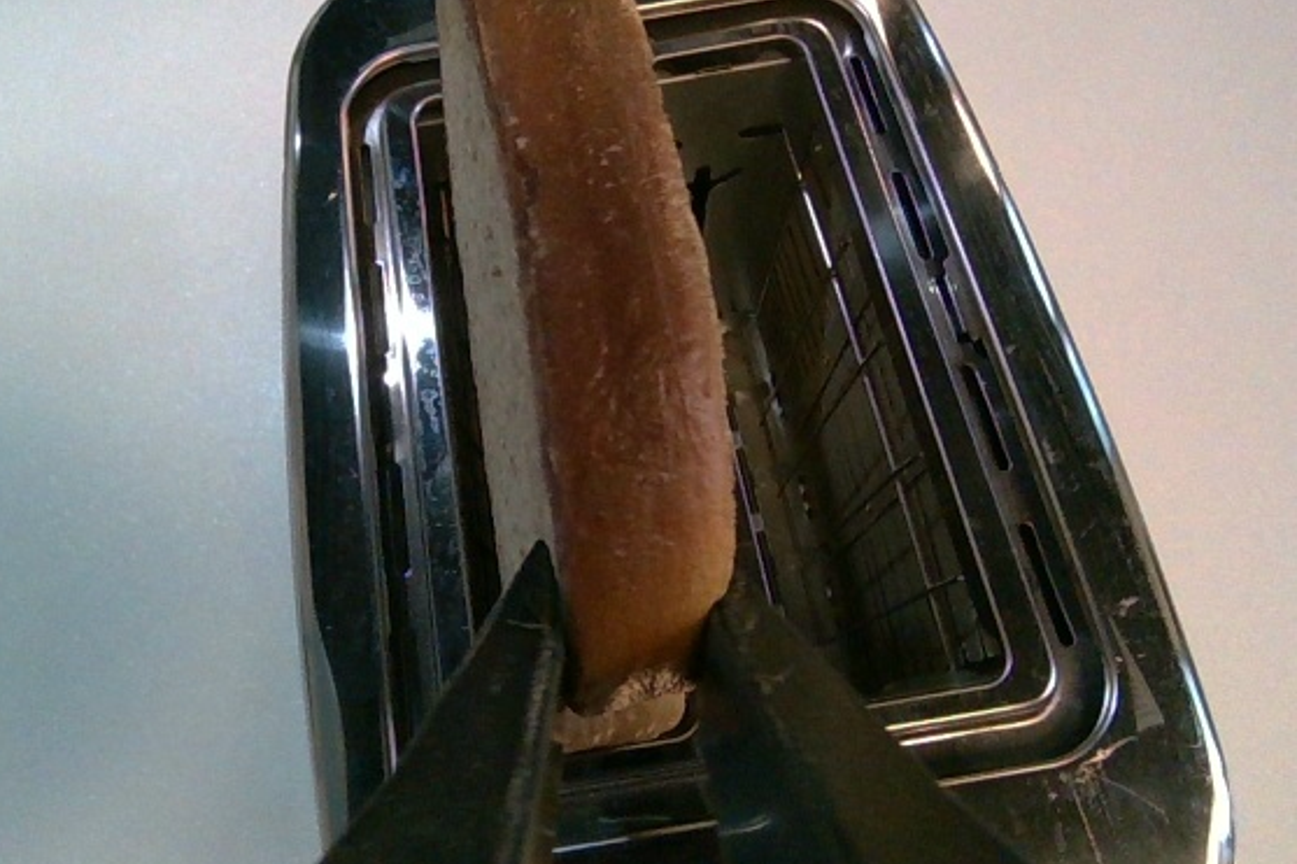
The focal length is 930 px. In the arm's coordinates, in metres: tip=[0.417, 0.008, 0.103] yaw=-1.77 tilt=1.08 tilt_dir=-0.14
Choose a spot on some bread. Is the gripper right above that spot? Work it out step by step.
Bread: pixel (594, 341)
Where the gripper would land: (624, 576)
Gap right in the image ≈ -0.002 m
Gap up in the image ≈ 0.012 m
Image right, in the arm's axes = (cos(yaw), sin(yaw)) = (cos(-1.77), sin(-1.77)) = (-0.198, -0.980)
Image up, in the arm's axes = (-sin(yaw), cos(yaw)) = (0.980, -0.198)
Move = gap right × image right + gap up × image up = -0.002 × (-0.198, -0.980) + 0.012 × (0.980, -0.198) = (0.012, 0.000) m
Target = tip + move = (0.417, 0.008) + (0.012, 0.000) = (0.429, 0.008) m
Length of the move = √(0.012² + 0.000²) = 0.012 m
Lined up (within 0.02 m)? 0.012 < 0.02, so yes
